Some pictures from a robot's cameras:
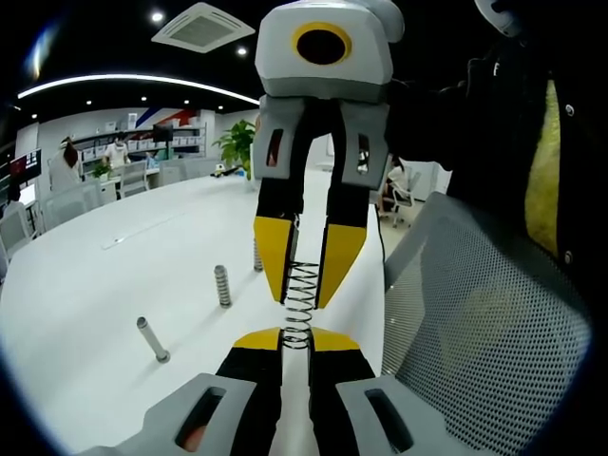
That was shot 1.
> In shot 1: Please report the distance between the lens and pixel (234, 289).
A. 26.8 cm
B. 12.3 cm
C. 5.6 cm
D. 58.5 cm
A
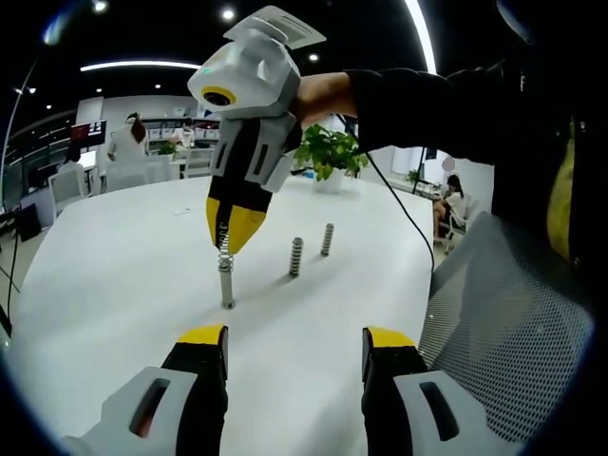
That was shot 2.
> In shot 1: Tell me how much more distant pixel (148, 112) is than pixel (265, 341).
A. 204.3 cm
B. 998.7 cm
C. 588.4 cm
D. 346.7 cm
D
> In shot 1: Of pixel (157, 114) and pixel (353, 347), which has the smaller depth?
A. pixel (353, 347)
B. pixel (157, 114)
A
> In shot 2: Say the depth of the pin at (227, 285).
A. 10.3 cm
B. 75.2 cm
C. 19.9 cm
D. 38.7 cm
C
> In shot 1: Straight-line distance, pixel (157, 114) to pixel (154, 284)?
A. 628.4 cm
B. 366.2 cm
A
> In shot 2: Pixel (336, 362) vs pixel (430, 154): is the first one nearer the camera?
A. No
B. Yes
B
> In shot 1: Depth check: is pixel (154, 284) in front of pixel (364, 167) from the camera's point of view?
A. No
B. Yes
A
